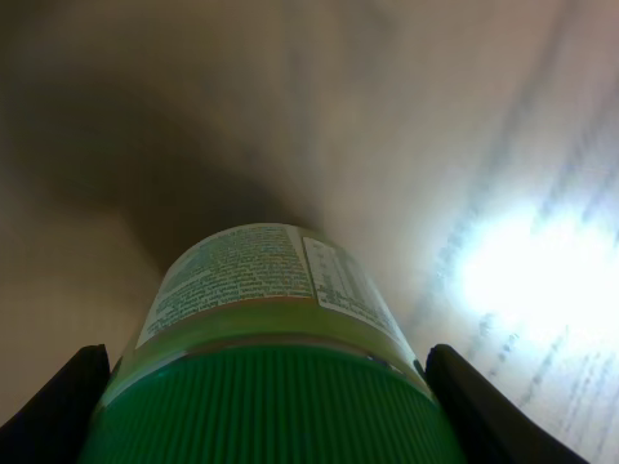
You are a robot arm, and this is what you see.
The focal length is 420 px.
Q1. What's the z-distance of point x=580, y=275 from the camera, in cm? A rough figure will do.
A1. 15 centimetres.

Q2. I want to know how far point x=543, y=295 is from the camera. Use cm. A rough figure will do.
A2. 15 centimetres.

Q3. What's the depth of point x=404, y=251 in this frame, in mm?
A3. 147 millimetres.

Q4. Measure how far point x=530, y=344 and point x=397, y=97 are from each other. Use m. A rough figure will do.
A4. 0.10 metres.

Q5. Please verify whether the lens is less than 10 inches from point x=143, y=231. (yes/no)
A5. Yes.

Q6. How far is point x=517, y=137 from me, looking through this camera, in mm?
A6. 137 millimetres.

